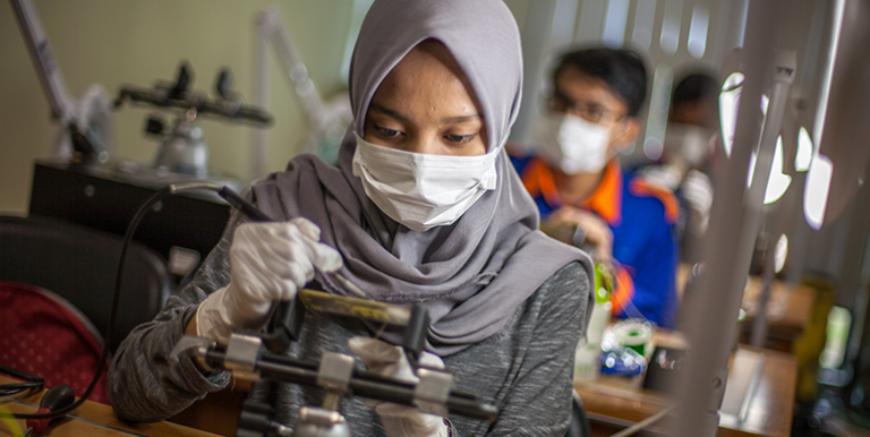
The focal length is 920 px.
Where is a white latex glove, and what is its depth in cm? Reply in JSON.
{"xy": [264, 274], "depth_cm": 84.3}
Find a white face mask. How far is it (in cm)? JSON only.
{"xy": [421, 183], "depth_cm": 98.6}
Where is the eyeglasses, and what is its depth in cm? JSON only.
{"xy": [583, 110], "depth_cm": 181.7}
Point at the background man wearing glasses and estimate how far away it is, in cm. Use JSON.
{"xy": [602, 182], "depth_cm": 194.8}
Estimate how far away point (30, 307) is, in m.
1.117
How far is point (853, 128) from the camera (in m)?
0.983
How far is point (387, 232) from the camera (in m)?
1.042
